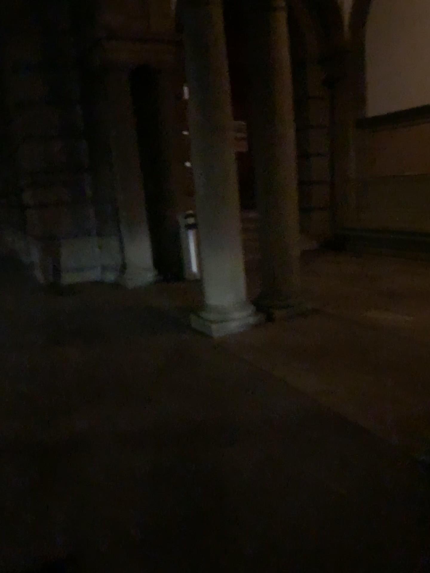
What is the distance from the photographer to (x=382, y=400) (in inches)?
115

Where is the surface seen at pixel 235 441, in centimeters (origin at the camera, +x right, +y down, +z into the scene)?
(12, 89, 267)

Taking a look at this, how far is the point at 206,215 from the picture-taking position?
14.9ft

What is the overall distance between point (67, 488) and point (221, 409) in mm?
1033

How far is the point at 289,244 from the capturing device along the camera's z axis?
4871mm

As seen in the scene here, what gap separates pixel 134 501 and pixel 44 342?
9.07ft

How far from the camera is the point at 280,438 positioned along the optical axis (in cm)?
264

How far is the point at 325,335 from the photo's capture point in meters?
4.18

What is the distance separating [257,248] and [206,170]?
3.39 feet

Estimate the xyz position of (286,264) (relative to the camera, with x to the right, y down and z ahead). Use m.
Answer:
(0.74, -0.16, 4.91)

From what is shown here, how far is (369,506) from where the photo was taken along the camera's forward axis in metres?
2.06

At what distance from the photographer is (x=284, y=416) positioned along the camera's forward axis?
2.88 m

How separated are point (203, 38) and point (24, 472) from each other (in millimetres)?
3642

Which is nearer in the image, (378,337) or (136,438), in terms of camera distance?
(136,438)

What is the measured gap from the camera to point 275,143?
15.3ft

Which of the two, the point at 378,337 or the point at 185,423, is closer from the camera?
the point at 185,423

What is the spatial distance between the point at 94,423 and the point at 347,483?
159cm

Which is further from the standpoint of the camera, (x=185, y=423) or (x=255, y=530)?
(x=185, y=423)

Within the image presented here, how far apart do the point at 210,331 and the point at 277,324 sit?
25.6 inches

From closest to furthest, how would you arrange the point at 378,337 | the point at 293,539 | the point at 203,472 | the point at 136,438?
the point at 293,539 → the point at 203,472 → the point at 136,438 → the point at 378,337

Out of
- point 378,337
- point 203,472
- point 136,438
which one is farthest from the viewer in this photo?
point 378,337

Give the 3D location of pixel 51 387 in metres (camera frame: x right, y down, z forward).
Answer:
(-1.23, 0.81, 3.63)

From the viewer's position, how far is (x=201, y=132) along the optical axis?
4.35m
